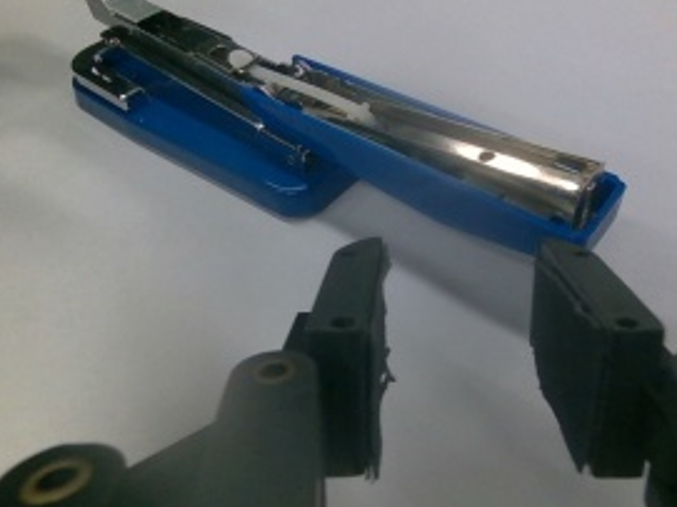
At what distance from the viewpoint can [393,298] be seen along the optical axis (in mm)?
150

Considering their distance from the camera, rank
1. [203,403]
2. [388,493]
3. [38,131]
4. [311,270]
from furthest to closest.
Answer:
[38,131] → [311,270] → [203,403] → [388,493]

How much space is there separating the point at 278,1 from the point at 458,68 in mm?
112

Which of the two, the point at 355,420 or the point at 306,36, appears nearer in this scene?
the point at 355,420

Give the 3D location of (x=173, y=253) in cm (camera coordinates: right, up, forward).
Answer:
(-4.9, 0.0, 17.2)

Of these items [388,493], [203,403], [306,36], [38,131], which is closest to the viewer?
[388,493]

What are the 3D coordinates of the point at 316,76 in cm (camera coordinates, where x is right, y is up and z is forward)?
(-0.6, 5.5, 17.0)

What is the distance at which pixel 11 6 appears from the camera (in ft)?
1.010

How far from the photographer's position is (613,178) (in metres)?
0.119

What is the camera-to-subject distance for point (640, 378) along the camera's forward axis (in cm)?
6.6

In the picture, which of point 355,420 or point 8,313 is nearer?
point 355,420

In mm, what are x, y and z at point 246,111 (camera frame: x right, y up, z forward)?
(-29, 46, 180)

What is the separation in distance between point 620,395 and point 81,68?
225 mm

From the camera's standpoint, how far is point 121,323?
15.7 centimetres

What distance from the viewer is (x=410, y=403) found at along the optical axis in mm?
128

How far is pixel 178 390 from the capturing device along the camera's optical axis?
141mm

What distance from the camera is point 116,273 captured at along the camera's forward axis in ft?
0.558

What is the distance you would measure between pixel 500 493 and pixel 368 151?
3.54 inches

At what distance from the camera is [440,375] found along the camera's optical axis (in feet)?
0.433

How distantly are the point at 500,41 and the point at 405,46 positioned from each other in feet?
0.139

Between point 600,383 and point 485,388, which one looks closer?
point 600,383

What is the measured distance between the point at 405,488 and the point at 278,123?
4.35 inches

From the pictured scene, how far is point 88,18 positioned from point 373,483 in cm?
27.4
